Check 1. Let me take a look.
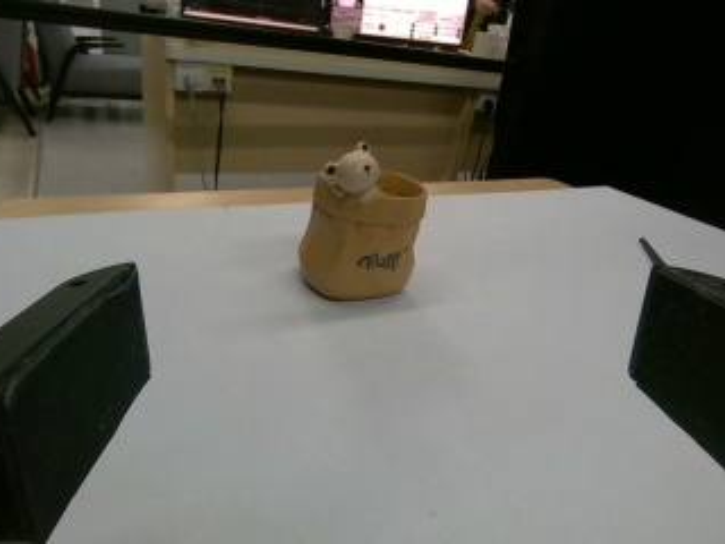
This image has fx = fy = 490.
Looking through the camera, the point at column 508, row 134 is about 1441 millimeters away.
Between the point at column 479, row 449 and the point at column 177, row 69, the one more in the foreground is the point at column 479, row 449.
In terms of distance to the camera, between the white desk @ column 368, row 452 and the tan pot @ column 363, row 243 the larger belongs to the tan pot.
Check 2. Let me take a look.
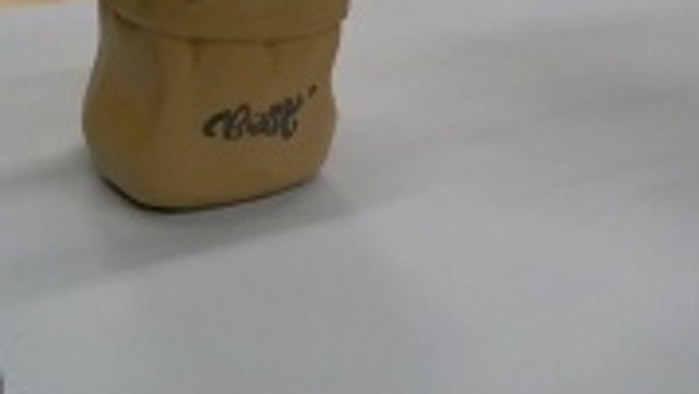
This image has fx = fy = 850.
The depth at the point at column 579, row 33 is 459 millimeters.
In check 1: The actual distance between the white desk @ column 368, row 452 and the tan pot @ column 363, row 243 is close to 141 millimeters.
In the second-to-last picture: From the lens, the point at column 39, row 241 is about 351 millimeters away.
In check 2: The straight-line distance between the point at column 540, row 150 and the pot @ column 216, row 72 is 148 millimeters.
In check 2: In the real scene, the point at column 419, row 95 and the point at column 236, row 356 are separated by 181 millimeters, point to point.
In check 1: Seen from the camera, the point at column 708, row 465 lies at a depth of 258 millimeters.
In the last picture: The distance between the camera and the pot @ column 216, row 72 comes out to 247 millimeters.
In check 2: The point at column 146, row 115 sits 252 millimeters from the camera.
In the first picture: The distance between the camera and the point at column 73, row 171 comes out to 2434 millimeters.
